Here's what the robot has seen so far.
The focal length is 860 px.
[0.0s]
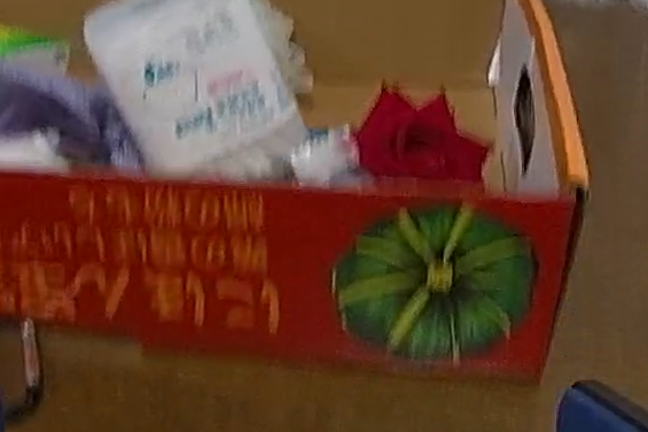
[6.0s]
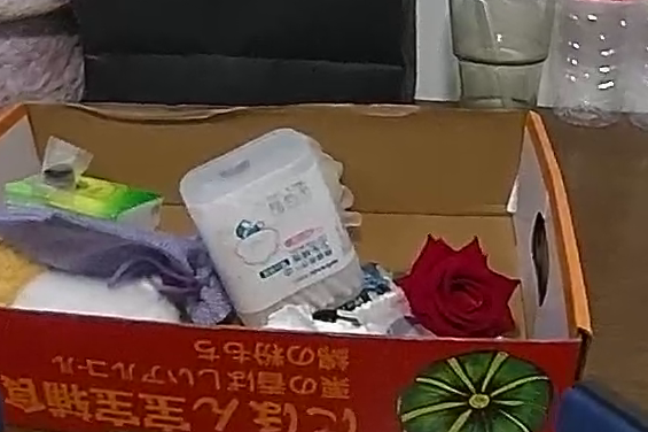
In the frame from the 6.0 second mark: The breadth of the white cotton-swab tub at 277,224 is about 6 cm.
